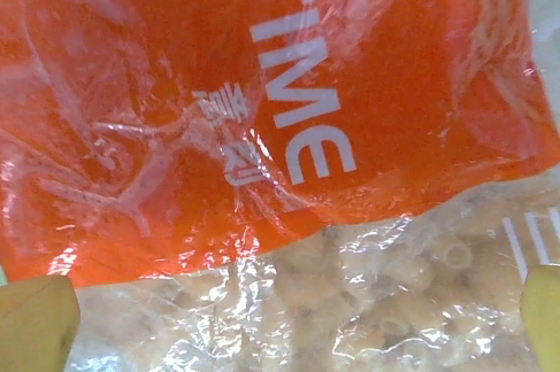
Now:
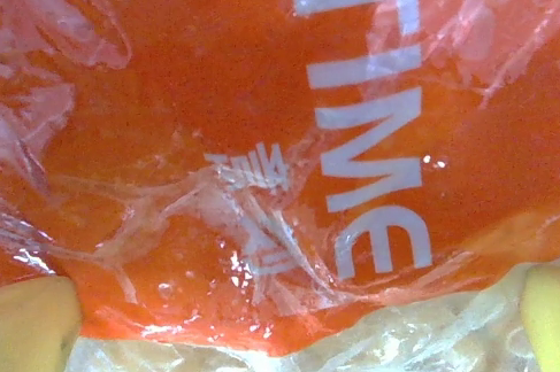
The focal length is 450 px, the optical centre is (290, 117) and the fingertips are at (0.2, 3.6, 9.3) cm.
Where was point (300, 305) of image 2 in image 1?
[269, 210]
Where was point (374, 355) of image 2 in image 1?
[342, 270]
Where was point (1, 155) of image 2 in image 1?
[64, 114]
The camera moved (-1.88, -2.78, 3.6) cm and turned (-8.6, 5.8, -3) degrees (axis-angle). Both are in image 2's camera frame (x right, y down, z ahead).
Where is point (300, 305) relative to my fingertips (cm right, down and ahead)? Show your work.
Match in image 1: (269, 210)
Lens distortion: small
With the camera's turn undone = (269, 210) rotated by (8.6, -5.8, 3) degrees = (221, 139)
Shift in y = 139 - 305 = -166 px
Pixels from centre = 139 - 117 = 22 px
Depth = (focal length · move down - pixels from centre · move ahead) / shift = (450 · (-2.78) - 22 · 3.6) / (-166) = (-1251 - 79.2) / (-166) = -1330.2 / (-166) = 8.0 cm
Right of the camera = (x - centre x) · depth / focal length = (300 - 290) · 8.0 / 450 = 0.2 cm
Down from the camera = (y - centre y) · depth / focal length = (305 - 117) · 8.0 / 450 = 3.3 cm
From the fingertips = (right, down, depth) - fingertips = (0.2, 3.3, 8.0) - (0.2, 3.6, 9.3) = (0.0, -0.3, -1.3) cm
Between the fingers? yes
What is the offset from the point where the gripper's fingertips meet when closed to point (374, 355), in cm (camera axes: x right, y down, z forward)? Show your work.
Match in image 1: (342, 270)
Lens distortion: small
With the camera's turn undone = (342, 270) rotated by (8.6, -5.8, 3) degrees = (289, 198)
Shift in y = 198 - 355 = -157 px
Pixels from centre = 198 - 117 = 81 px
Depth = (focal length · move down - pixels from centre · move ahead) / shift = (450 · (-2.78) - 81 · 3.6) / (-157) = (-1251 - 291.6) / (-157) = -1542.6 / (-157) = 9.8 cm
Right of the camera = (x - centre x) · depth / focal length = (374 - 290) · 9.8 / 450 = 1.8 cm
Down from the camera = (y - centre y) · depth / focal length = (355 - 117) · 9.8 / 450 = 5.2 cm
From the fingertips = (right, down, depth) - fingertips = (1.8, 5.2, 9.8) - (0.2, 3.6, 9.3) = (1.6, 1.6, 0.5) cm
Between the fingers? maybe
